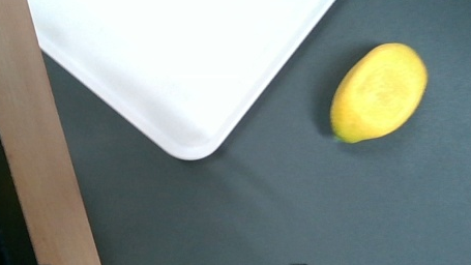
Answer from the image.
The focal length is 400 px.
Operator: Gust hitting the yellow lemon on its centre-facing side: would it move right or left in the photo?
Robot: right
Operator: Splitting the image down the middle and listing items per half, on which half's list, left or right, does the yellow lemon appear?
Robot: right
